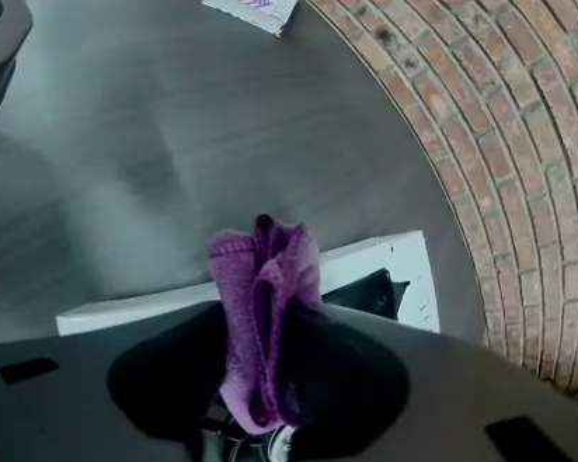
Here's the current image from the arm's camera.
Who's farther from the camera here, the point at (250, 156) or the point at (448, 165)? point at (448, 165)
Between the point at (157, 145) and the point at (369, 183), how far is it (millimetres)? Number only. 311
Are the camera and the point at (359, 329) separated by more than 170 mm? No
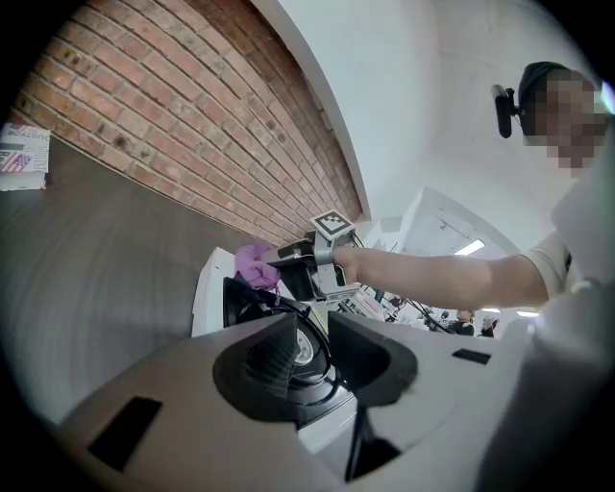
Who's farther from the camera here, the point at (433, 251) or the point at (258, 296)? point at (433, 251)
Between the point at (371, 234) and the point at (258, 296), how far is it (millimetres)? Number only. 1381
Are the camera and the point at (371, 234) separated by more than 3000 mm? No
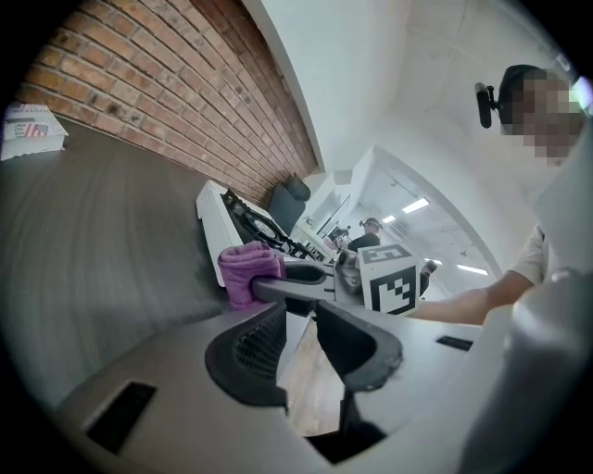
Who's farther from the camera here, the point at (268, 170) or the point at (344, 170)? point at (344, 170)
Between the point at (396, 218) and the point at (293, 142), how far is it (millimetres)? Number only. 5059
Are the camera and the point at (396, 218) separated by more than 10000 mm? No
